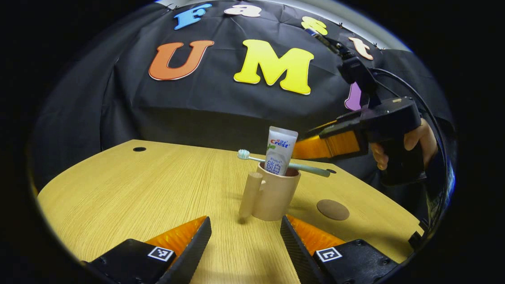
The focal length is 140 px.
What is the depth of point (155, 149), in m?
0.44
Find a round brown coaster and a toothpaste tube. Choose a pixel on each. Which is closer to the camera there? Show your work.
Round brown coaster: pixel (331, 209), depth ≈ 27.0 cm
Toothpaste tube: pixel (281, 137), depth ≈ 17.9 cm
Depths: 17.9 < 27.0
Closer to the camera: toothpaste tube
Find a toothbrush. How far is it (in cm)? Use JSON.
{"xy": [325, 173], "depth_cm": 18.7}
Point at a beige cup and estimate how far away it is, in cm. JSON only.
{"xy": [265, 202], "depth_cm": 20.3}
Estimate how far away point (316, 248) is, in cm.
7.9
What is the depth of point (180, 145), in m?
0.54
